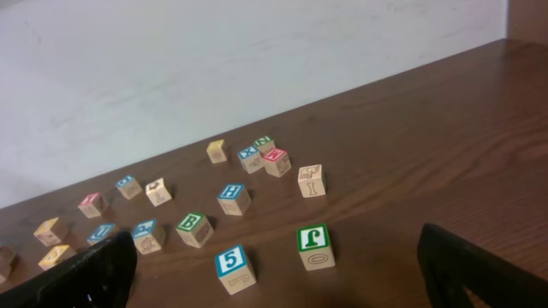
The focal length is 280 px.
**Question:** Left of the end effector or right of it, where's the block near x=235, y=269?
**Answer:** left

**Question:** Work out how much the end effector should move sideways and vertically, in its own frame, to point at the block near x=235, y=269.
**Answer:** left: 1.4 inches; down: 5.6 inches

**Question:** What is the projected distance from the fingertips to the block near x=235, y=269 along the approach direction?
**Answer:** 4.8 inches

